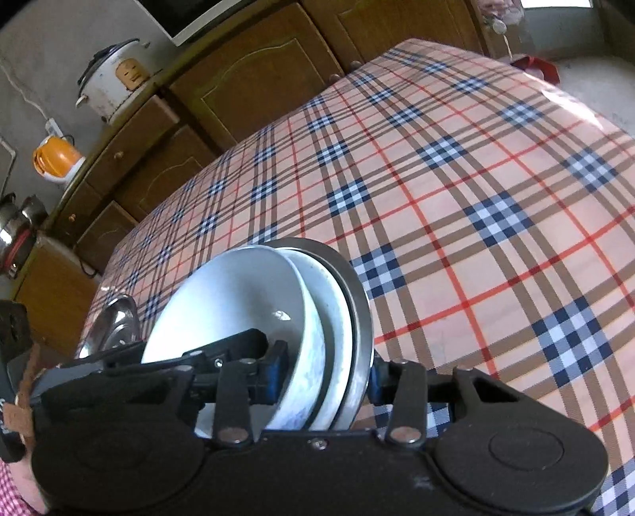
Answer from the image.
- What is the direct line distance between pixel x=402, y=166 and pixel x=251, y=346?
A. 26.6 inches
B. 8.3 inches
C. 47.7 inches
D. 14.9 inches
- B
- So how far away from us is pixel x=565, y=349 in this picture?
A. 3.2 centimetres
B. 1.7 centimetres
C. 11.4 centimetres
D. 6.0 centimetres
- C
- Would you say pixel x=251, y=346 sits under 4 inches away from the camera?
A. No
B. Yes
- A
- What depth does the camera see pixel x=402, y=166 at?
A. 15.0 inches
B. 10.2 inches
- B
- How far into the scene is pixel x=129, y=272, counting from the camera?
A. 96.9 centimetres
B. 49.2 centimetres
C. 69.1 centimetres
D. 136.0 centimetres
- B
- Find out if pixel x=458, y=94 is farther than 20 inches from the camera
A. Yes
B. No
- B
